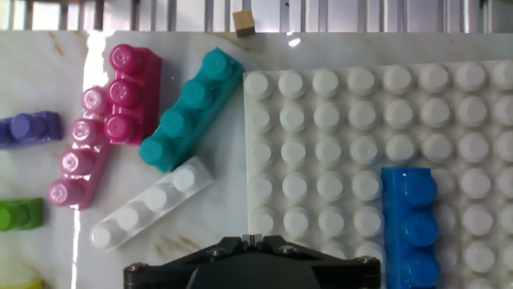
[request] With columns numbered from the right edge, is the column shift that would bring the magenta brick at (134, 87) to the centre negative or positive?
A: negative
B: positive
[reply] A
[request] To stop the white four-stud plastic brick at (187, 180) from being pushed sideways into the blue brick at (409, 183), which side of the white four-stud plastic brick at (187, 180) should a stopper go on, right or left, as the camera sees it?
A: right
B: left
[reply] A
[request] To move the view from the blue brick at (409, 183) over to the white four-stud plastic brick at (187, 180), should the frame pan left or right?
A: right
B: left
[reply] B
